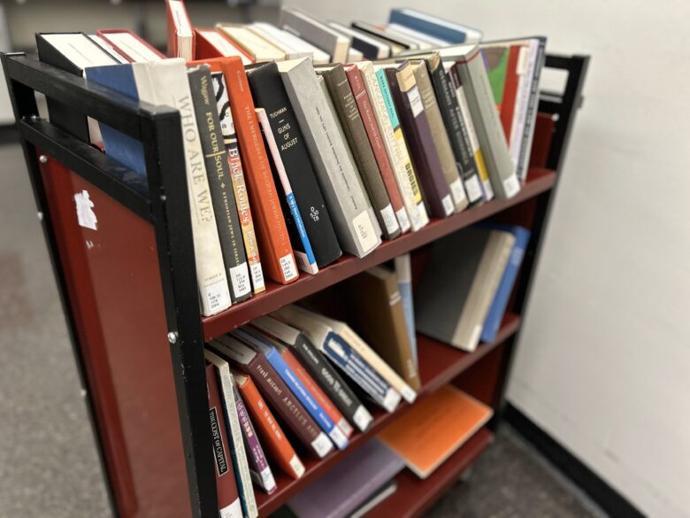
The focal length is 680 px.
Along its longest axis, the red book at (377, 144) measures 210 millimetres.
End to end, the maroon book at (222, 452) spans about 178 millimetres.
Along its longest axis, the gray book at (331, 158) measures 230 millimetres.
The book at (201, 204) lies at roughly 665 millimetres from the camera.
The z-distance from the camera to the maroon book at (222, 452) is 779 millimetres.
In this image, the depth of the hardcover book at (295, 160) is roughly 737 millimetres.
